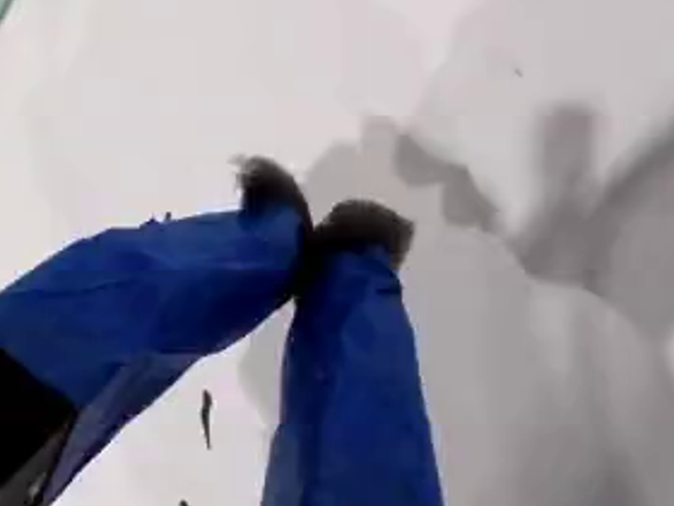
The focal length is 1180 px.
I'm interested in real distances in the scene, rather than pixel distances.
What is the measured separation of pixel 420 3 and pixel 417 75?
0.010 meters

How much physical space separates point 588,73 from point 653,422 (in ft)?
0.157

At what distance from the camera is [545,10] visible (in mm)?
166

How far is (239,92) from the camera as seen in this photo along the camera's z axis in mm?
194

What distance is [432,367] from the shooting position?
0.582 feet

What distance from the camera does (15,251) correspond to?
0.225 meters

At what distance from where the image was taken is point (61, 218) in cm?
21.8

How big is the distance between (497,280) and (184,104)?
0.210 feet

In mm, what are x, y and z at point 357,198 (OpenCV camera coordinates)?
(3, -8, 184)

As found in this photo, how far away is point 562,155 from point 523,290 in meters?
0.020

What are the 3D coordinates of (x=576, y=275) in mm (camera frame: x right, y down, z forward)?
(33, 3, 165)

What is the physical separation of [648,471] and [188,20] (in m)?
0.103

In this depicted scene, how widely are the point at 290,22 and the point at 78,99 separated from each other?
0.153 feet

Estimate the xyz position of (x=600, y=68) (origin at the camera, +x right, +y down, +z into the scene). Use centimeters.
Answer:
(3.5, -2.4, 16.2)

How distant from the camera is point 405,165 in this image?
178mm

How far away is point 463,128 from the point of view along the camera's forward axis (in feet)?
0.568

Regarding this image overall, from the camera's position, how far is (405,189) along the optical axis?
17.8cm

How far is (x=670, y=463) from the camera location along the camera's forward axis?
15.9cm
